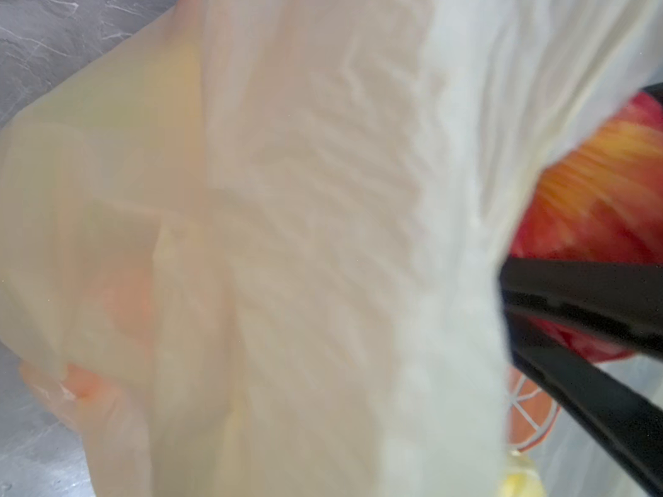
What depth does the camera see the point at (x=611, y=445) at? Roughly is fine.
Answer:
12 cm.
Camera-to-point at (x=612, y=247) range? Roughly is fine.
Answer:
11 cm.
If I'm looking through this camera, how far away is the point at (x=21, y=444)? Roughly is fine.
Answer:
21 cm.
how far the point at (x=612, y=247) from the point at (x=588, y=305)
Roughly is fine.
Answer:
2 cm.
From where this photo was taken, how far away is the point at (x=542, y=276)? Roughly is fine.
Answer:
10 cm.
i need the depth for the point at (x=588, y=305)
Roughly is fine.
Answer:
10 cm.
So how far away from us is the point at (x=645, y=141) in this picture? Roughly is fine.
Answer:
10 cm.
